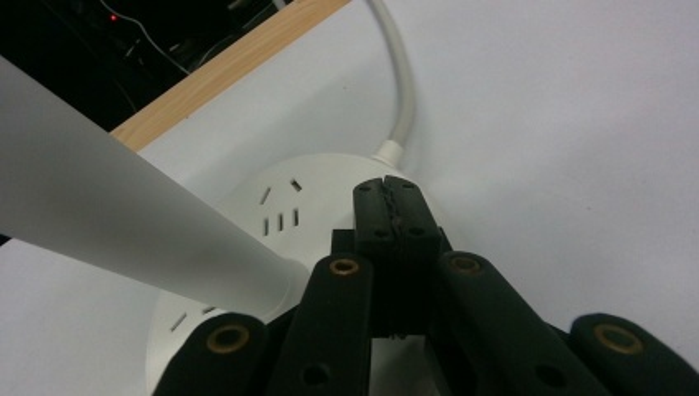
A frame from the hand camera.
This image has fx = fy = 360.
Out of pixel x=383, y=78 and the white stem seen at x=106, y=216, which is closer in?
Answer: The white stem seen at x=106, y=216, it seems.
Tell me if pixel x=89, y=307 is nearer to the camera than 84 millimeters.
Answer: no
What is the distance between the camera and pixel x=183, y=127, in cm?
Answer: Close to 25.0 centimeters.
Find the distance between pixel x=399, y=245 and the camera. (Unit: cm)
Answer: Close to 7.6 centimeters.
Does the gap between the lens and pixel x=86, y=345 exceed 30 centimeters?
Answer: no
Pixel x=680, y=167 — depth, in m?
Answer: I'd estimate 0.116 meters.
